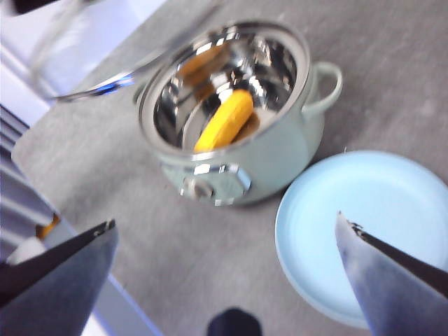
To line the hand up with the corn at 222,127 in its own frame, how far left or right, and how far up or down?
9 millimetres left, 37 millimetres down

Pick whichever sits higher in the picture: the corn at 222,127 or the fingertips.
the corn at 222,127

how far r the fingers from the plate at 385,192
approx. 322 millimetres

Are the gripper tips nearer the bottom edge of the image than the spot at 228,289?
no

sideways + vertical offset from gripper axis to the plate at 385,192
193 millimetres right, 99 millimetres down

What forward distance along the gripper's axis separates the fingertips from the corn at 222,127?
approx. 318 millimetres

